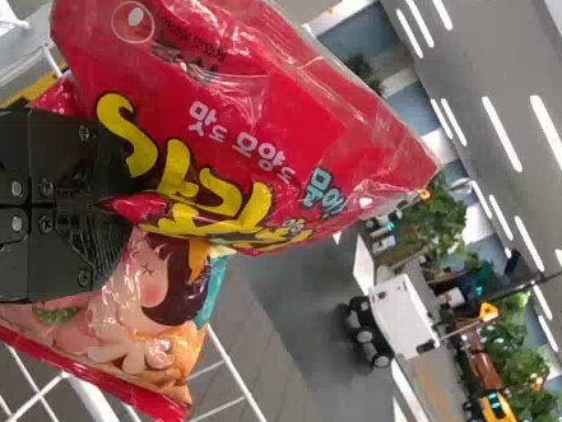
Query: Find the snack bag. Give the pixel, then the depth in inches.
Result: (240, 121), 7 inches
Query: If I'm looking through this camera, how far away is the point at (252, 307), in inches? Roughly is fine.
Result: The camera is 43 inches from the point at (252, 307).
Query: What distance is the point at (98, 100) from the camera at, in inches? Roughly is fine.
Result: That's 7 inches.
